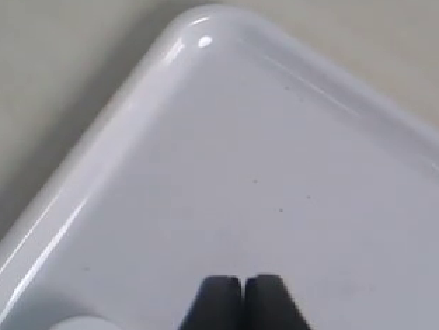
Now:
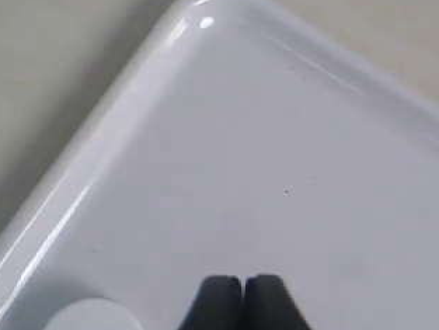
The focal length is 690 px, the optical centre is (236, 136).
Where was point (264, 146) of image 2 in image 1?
[258, 165]
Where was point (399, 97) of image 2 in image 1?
[393, 119]
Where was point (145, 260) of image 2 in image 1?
[137, 278]
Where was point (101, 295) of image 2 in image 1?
[93, 313]
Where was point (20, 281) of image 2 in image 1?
[12, 297]
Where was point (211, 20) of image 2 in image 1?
[209, 39]
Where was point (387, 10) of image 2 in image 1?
[383, 32]
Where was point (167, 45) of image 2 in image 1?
[164, 63]
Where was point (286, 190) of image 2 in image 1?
[280, 209]
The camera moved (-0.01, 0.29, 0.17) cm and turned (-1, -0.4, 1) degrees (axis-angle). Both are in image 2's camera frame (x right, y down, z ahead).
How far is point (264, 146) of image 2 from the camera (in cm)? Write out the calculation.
Match in image 1: (258, 165)
Lens distortion: small
With the camera's turn undone = (258, 165) rotated by (1, 0.4, -1) degrees = (263, 153)
Disparity in y = 153 - 146 = 7 px, too small to triangulate
Estimated depth ≈ 29.3 cm
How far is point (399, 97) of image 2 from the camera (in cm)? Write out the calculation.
Match in image 1: (393, 119)
Lens distortion: small
With the camera's turn undone = (393, 119) rotated by (1, 0.4, -1) degrees = (398, 104)
Disparity in y = 104 - 97 = 7 px, too small to triangulate
Estimated depth ≈ 30.9 cm
